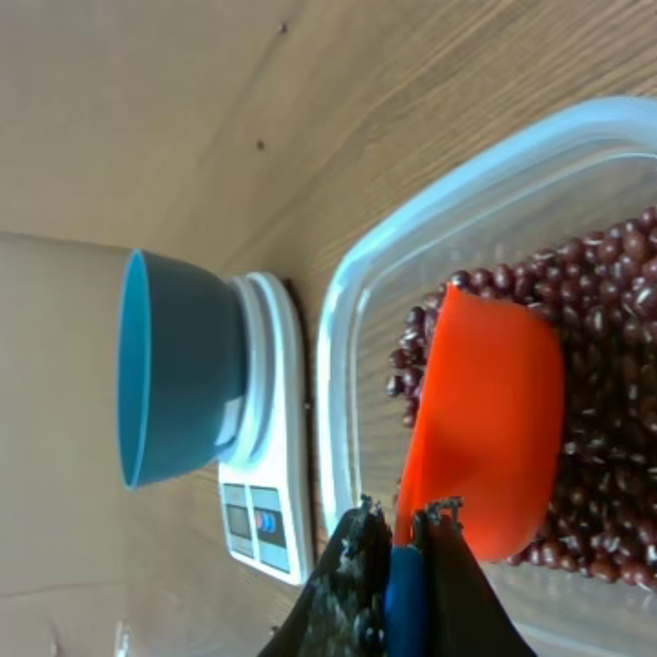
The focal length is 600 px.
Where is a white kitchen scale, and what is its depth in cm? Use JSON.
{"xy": [261, 444], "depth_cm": 41.0}
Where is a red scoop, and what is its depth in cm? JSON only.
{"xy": [484, 448], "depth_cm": 11.6}
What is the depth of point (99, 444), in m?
1.088
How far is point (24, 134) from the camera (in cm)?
67.3
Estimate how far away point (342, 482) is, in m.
0.200
